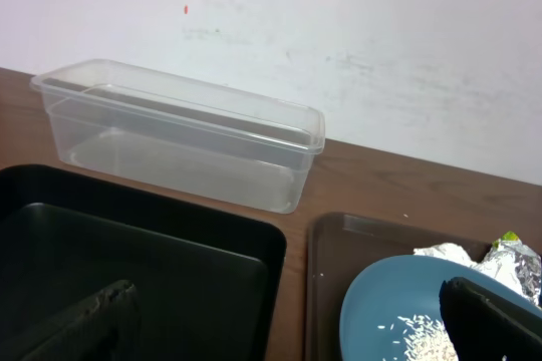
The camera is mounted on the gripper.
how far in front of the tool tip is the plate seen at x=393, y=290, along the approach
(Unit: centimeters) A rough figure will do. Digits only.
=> 16
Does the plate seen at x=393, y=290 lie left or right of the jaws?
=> right
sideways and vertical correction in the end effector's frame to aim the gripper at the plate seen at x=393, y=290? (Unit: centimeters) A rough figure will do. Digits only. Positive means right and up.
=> [10, -15]
